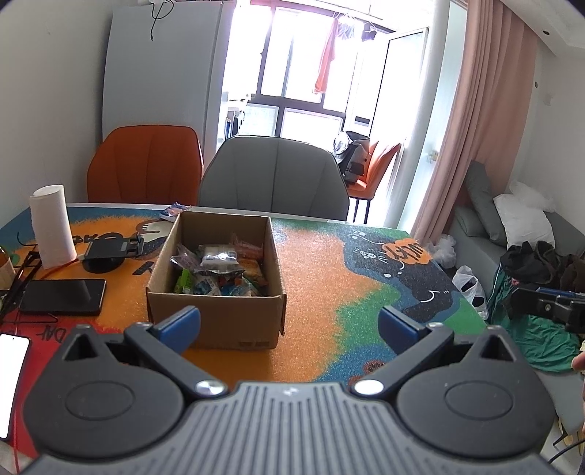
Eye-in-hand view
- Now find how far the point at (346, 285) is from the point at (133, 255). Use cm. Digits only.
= 39.1
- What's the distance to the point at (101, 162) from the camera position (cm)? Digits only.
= 79.4
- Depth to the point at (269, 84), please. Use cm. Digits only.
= 279.7
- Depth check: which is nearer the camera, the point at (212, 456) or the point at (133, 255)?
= point at (212, 456)
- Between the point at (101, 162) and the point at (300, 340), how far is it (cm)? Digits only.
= 93.3
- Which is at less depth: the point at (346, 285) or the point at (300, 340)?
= point at (300, 340)
